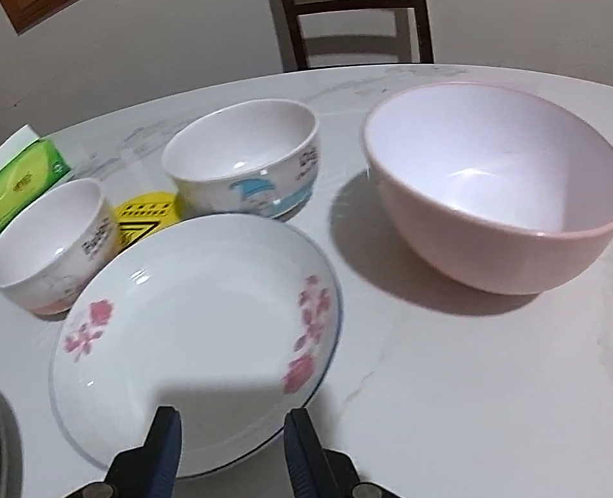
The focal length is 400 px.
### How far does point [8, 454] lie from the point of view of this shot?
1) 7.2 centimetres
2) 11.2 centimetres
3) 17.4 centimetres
3) 17.4 centimetres

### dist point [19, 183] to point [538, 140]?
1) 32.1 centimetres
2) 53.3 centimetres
2) 53.3 centimetres

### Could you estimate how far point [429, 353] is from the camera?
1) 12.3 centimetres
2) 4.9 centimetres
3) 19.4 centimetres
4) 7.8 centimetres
3) 19.4 centimetres

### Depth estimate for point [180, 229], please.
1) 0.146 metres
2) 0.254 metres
2) 0.254 metres

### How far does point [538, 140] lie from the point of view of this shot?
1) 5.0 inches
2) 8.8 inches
2) 8.8 inches

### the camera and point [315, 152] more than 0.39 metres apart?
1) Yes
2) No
2) No

